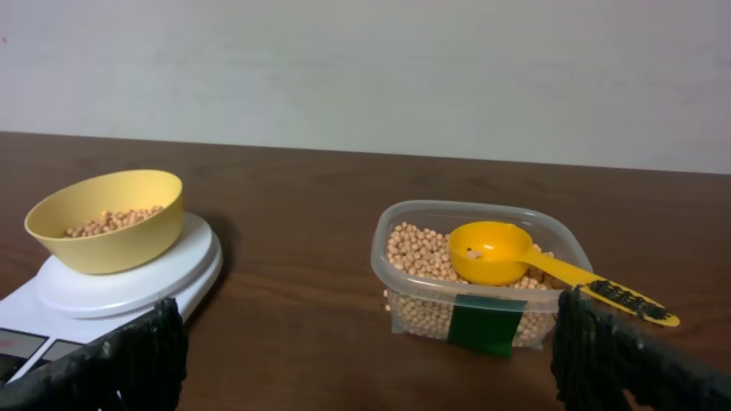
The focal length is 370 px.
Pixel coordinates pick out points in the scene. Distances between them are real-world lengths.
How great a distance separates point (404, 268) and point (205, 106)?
49.7cm

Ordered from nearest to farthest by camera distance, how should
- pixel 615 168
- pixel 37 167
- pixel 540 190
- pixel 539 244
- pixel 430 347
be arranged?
1. pixel 430 347
2. pixel 539 244
3. pixel 540 190
4. pixel 615 168
5. pixel 37 167

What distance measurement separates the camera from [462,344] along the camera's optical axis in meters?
0.278

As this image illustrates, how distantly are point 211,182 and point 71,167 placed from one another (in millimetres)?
254

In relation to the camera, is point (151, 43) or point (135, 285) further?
point (151, 43)

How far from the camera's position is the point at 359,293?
0.336 m

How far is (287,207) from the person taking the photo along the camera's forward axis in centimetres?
46.9

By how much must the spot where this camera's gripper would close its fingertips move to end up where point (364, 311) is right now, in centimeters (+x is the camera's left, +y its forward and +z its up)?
(-0.3, 22.4, -5.8)

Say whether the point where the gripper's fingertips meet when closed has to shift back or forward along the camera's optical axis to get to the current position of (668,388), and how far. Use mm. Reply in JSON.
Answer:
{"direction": "back", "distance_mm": 33}

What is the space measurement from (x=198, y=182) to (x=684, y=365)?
1.823 ft

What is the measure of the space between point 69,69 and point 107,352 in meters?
0.748

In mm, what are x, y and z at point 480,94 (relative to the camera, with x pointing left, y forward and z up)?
(-176, 550, 163)

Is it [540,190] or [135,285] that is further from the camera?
[540,190]

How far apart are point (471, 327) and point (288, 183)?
13.33 inches

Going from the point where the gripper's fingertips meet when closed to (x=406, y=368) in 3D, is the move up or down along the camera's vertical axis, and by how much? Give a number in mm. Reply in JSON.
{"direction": "down", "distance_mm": 86}

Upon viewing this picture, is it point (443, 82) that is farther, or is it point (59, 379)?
point (443, 82)

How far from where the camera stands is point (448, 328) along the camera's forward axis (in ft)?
0.891

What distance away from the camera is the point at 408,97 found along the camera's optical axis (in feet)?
1.860

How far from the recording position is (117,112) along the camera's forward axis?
0.646m

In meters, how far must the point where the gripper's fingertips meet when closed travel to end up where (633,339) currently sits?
0.059

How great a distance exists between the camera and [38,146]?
664mm

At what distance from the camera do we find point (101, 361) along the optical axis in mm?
68

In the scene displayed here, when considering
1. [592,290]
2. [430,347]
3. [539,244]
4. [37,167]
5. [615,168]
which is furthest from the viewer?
[37,167]

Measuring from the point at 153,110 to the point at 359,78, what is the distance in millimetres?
364

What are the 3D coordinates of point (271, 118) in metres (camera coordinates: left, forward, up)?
(0.150, 0.614, 0.141)

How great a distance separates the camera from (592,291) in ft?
0.769

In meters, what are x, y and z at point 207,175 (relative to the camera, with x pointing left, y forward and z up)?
(0.230, 0.550, 0.042)
